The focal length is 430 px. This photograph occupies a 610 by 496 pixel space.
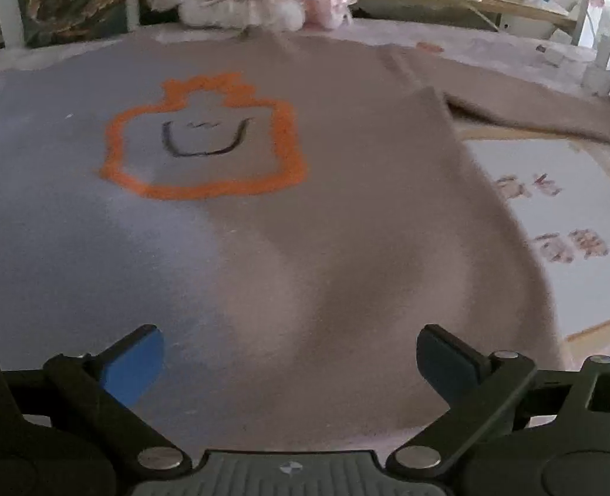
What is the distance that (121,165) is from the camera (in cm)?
26.7

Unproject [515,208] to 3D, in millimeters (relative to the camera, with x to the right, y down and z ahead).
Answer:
(145, -26, 275)

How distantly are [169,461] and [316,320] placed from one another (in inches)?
5.55

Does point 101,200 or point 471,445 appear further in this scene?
point 101,200

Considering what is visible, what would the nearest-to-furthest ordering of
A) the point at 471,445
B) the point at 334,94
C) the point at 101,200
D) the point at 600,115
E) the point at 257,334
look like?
1. the point at 471,445
2. the point at 257,334
3. the point at 101,200
4. the point at 334,94
5. the point at 600,115

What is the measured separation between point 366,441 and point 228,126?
0.236m

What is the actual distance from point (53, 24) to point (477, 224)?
0.543 metres

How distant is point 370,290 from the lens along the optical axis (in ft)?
0.686

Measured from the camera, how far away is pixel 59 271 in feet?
0.654

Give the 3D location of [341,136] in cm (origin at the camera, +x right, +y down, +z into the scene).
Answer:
(2.6, -8.0, 30.6)

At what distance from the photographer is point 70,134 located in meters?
0.294

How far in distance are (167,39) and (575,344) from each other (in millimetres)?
507

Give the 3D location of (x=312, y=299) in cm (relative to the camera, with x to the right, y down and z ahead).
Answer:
(0.3, 2.4, 20.3)

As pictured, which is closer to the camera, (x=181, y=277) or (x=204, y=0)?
(x=181, y=277)

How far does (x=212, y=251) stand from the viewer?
0.220 meters

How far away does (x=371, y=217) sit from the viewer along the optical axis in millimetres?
248

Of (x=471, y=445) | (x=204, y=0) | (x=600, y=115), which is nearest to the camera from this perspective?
(x=471, y=445)

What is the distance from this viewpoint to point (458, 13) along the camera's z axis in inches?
23.17

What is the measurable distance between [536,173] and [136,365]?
316mm

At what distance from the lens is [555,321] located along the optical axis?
0.643 ft

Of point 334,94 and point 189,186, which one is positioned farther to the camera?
point 334,94

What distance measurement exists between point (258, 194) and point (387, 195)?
78 millimetres

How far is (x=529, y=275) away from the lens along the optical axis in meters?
0.217
